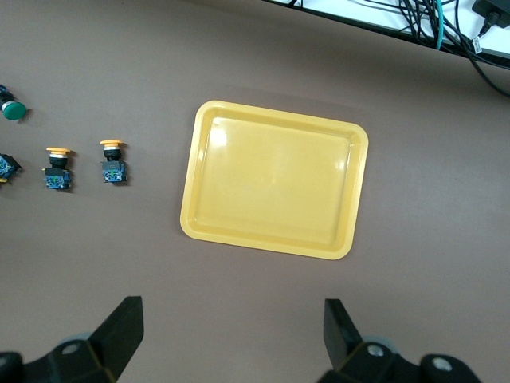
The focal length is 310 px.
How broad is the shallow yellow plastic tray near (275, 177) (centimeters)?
I'd say 33.3 centimeters.

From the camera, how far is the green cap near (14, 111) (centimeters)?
I'd estimate 57.8 centimeters.

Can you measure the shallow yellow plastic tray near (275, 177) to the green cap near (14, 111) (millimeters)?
~511 millimeters

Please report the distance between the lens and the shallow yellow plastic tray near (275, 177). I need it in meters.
Somewhere near 0.613 meters.

